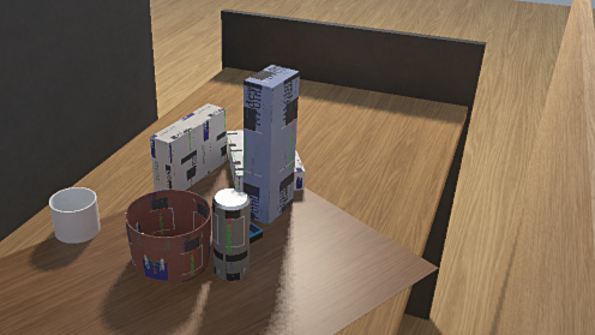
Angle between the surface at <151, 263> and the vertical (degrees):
3°
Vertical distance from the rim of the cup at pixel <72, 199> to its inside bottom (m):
0.054 meters
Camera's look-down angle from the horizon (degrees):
30°
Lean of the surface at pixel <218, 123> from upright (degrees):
0°
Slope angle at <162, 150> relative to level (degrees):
90°
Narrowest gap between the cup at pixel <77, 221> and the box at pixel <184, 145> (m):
0.126 meters
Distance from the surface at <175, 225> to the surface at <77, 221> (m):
0.155 meters
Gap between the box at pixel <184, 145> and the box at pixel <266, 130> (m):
0.132 meters
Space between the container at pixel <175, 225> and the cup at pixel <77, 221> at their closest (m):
0.080 meters
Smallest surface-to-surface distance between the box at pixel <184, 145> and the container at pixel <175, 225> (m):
0.107 meters
